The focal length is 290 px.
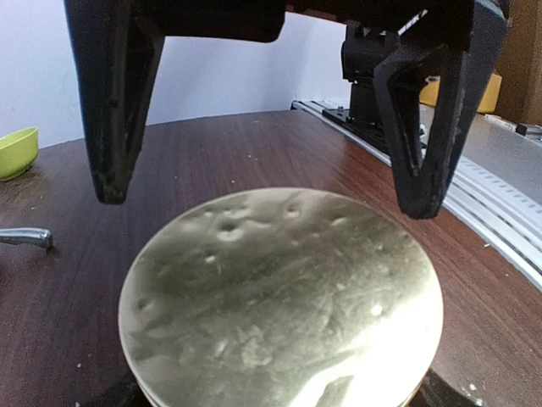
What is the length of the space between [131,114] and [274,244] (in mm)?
62

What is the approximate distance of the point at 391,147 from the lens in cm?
10.6

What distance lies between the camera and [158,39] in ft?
0.307

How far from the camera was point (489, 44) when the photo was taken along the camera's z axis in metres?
0.064

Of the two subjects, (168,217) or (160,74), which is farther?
(160,74)

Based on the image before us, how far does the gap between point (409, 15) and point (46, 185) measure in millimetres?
375

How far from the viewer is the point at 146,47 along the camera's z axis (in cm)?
8.6

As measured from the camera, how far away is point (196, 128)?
412 mm

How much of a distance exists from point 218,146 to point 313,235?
0.944 feet

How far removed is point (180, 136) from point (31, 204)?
0.221 meters

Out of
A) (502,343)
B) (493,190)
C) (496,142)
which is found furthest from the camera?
(496,142)

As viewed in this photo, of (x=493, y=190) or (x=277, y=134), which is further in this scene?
(x=277, y=134)

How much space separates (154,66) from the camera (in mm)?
92

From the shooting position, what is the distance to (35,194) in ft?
0.795

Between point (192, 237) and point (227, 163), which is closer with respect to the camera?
point (192, 237)

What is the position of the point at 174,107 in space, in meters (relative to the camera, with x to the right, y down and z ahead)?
(-0.192, -0.196, 0.483)

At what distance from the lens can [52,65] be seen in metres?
0.373

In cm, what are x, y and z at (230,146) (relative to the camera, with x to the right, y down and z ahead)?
(-5.8, -8.1, 34.1)

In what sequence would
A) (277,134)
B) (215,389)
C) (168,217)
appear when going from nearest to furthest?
(215,389), (168,217), (277,134)

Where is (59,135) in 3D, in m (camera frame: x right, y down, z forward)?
(-0.443, -0.157, 0.447)

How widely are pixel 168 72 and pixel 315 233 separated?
0.498 m

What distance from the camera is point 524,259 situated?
16.1 cm

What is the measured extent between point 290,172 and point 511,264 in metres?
0.212
